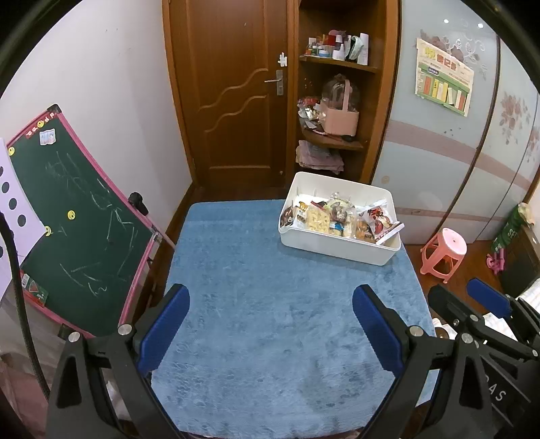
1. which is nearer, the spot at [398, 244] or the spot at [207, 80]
spot at [398, 244]
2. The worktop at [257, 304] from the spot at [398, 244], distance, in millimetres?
373
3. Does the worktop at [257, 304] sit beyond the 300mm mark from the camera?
Yes.
